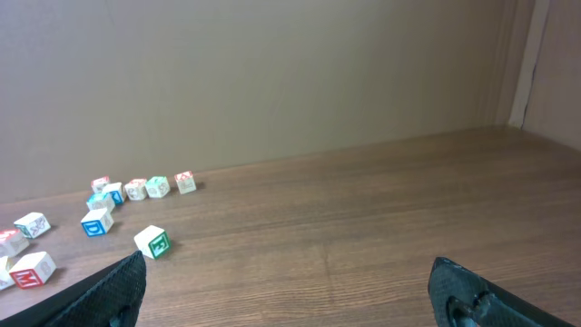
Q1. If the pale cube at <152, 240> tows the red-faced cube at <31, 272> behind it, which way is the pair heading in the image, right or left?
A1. right

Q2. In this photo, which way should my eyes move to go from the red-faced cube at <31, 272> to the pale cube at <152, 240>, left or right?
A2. right

